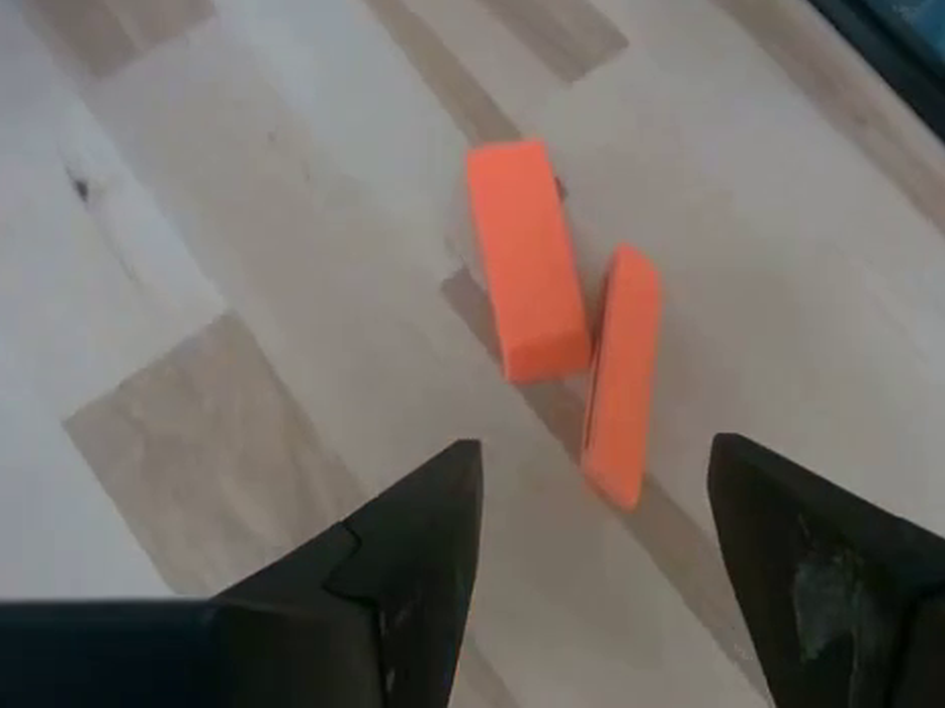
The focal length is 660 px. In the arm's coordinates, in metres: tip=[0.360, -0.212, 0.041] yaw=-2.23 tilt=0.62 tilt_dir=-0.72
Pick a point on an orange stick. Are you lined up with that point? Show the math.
Orange stick: at (525, 241)
Spot straight below the gripper: (579, 486)
Error right in the image ≈ -0.013 m
Error up in the image ≈ 0.058 m
Image right, in the arm's axes = (cos(yaw), sin(yaw)) = (cos(-2.23), sin(-2.23)) = (-0.612, -0.790)
Image up, in the arm's axes = (-sin(yaw), cos(yaw)) = (0.790, -0.612)
Move = error right × image right + error up × image up = -0.013 × (-0.612, -0.790) + 0.058 × (0.790, -0.612) = (0.054, -0.025) m
New position = tip + move = (0.360, -0.212) + (0.054, -0.025) = (0.414, -0.237) m
Distance to move = √(0.054² + (-0.025)²) = 0.060 m
Lined up (within 0.02 m)? 0.060 ≥ 0.02, so no
